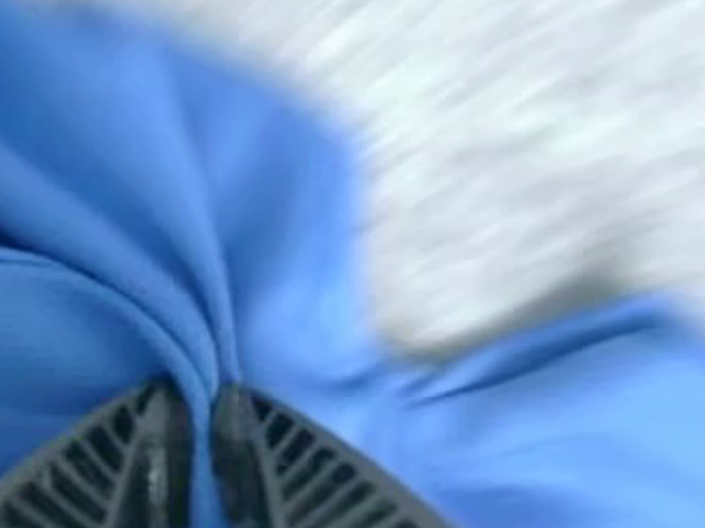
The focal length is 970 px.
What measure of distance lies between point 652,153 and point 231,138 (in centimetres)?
7.1

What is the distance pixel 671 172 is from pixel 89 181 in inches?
3.69

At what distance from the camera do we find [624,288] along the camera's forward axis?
0.536 feet

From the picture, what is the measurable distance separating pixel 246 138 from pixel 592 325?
0.198ft

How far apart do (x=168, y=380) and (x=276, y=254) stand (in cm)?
2.4

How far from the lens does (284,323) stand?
142 mm

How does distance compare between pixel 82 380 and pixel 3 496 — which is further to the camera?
pixel 82 380

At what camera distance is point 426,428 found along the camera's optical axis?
146 millimetres

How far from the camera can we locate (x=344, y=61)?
165 mm

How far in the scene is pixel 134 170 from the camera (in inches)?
5.27

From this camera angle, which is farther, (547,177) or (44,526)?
(547,177)

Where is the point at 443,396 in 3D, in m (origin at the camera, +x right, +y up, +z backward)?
(0.013, -0.020, -0.148)

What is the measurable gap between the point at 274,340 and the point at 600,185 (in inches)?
2.43

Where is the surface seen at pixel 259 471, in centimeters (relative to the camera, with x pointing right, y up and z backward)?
(-1.1, -2.4, -11.2)

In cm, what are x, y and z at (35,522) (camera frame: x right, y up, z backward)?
(-3.1, -2.5, -9.5)

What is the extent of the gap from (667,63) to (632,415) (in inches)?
2.30

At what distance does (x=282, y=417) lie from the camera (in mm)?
120

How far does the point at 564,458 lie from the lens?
0.149m

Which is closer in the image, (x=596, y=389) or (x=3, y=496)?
(x=3, y=496)

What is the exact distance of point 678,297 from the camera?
163 mm

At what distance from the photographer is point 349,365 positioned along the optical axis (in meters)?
0.146
